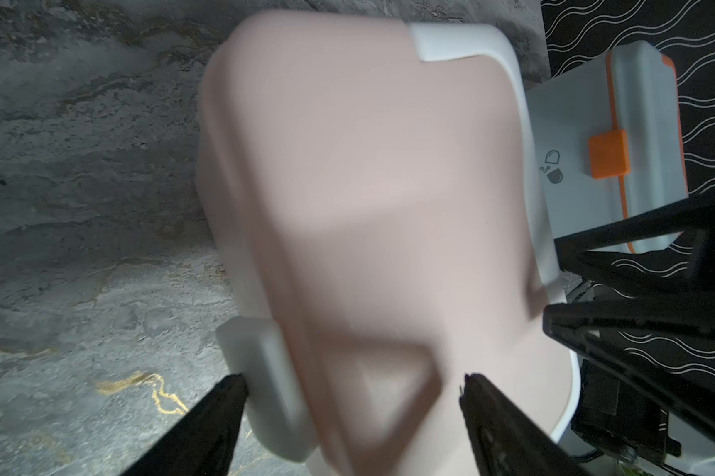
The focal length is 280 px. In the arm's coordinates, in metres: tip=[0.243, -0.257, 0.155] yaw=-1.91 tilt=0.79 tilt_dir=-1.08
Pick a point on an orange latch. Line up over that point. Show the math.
Orange latch: pixel (610, 156)
Where the gripper would land: (356, 392)
Error right in the picture ≈ 0.341 m
Error up in the picture ≈ 0.147 m
Picture right, in the arm's axes = (cos(yaw), sin(yaw)) = (cos(-1.91), sin(-1.91)) = (-0.333, -0.943)
Picture up, in the arm's axes = (-sin(yaw), cos(yaw)) = (0.943, -0.333)
Move = error right * picture right + error up * picture up = 0.341 * (-0.333, -0.943) + 0.147 * (0.943, -0.333) = (0.025, -0.371) m
Goal = tip + move = (0.243, -0.257) + (0.025, -0.371) = (0.268, -0.628) m
Length of the move = sqrt(0.025^2 + (-0.371)^2) = 0.372 m
Lined up before moving (within 0.02 m)? 0.372 >= 0.02, so no
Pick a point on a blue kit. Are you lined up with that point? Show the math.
Blue kit: pixel (576, 128)
Where the gripper would land: (356, 392)
Error right in the picture ≈ 0.341 m
Error up in the picture ≈ 0.187 m
Picture right, in the arm's axes = (cos(yaw), sin(yaw)) = (cos(-1.91), sin(-1.91)) = (-0.333, -0.943)
Picture up, in the arm's axes = (-sin(yaw), cos(yaw)) = (0.943, -0.333)
Move = error right * picture right + error up * picture up = 0.341 * (-0.333, -0.943) + 0.187 * (0.943, -0.333) = (0.063, -0.384) m
Goal = tip + move = (0.243, -0.257) + (0.063, -0.384) = (0.306, -0.641) m
Length of the move = sqrt(0.063^2 + (-0.384)^2) = 0.389 m
Lined up (within 0.02 m)? 0.389 >= 0.02, so no
